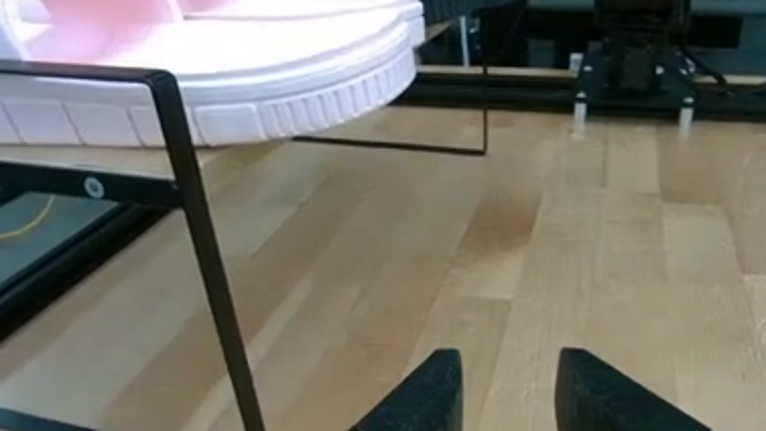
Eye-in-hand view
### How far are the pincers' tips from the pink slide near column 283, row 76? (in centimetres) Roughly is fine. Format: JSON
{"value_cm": 14}

